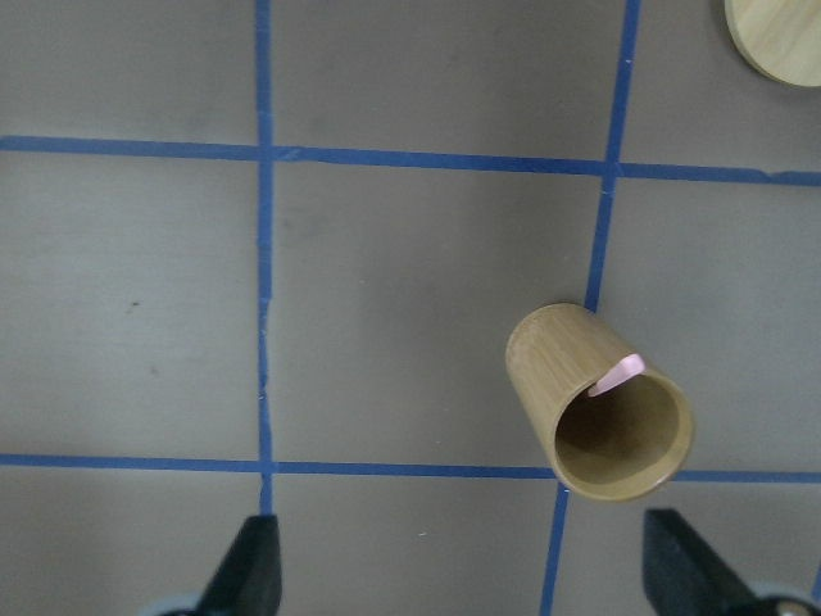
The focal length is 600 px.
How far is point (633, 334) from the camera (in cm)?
42.9
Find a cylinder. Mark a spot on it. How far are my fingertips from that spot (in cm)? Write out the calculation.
Where the fingertips would meet: at (456, 523), depth ~ 16.0 cm
Cylinder: at (566, 343), depth ~ 35.4 cm
Ahead = object depth - fingertip depth = 35.4 - 16.0 = 19.4 cm
Right of the fingertips ~ 7.9 cm
Down from the fingertips ~ -3.7 cm
Distance = sqrt(ahead**2 + right**2 + down**2) = sqrt(19.4**2 + 7.9**2 + (-3.7)**2) = 21.3 cm
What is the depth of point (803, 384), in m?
0.450
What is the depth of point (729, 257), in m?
0.417
